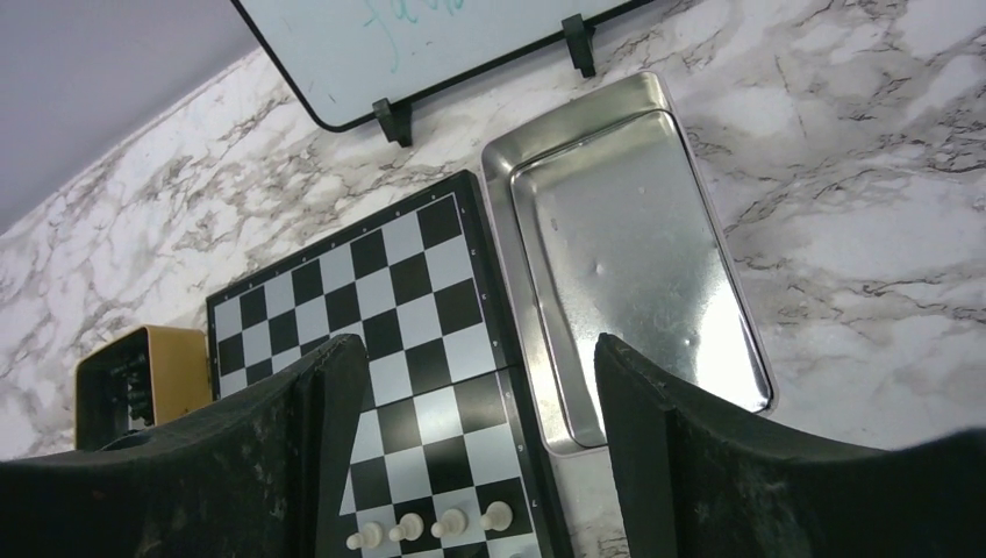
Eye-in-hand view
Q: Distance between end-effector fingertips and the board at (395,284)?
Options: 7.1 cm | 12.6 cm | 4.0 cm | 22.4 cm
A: 22.4 cm
